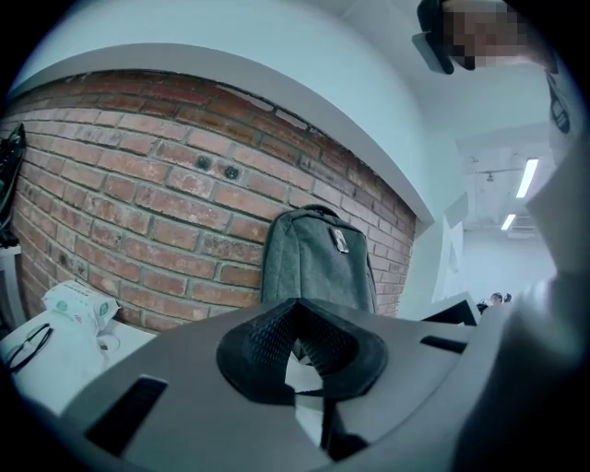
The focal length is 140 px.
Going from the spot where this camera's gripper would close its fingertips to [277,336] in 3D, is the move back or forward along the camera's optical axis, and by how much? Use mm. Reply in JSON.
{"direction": "back", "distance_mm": 36}

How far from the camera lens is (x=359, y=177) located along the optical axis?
0.493 m

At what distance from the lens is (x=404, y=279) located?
72.3 centimetres

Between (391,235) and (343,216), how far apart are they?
1.167 ft

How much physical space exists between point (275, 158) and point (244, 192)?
0.128 metres

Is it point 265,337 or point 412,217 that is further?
point 412,217

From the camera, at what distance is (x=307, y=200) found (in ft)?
1.297

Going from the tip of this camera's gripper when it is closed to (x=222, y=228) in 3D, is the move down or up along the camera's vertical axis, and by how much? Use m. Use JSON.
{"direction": "up", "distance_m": 0.066}

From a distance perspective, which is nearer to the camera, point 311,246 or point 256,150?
point 311,246

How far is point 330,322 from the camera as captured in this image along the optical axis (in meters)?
0.066

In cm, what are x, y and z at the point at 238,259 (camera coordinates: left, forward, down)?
(13.5, 31.6, 6.1)

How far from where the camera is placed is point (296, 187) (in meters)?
0.379

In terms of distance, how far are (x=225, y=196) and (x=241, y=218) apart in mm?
63

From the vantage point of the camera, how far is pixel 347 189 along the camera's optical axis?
465mm

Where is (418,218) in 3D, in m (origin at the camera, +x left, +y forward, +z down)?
(-0.836, 0.763, -0.108)

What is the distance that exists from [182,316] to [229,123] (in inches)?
19.71

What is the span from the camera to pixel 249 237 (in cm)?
32.7

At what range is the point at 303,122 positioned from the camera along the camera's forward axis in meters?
0.380

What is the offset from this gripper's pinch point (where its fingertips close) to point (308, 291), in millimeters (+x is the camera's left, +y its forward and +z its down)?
(-14, 106, 41)

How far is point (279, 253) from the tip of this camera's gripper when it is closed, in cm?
13.5

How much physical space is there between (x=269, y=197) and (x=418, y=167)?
27.85 inches

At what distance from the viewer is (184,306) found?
0.844 ft

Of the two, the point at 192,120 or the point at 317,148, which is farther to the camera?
the point at 317,148

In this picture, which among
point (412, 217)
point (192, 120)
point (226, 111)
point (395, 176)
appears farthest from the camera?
point (412, 217)

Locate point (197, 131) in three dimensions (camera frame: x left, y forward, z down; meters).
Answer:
(0.239, 0.255, -0.253)

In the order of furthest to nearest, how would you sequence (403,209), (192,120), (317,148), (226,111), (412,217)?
(412,217) > (403,209) > (317,148) > (226,111) > (192,120)

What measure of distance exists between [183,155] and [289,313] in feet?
1.262
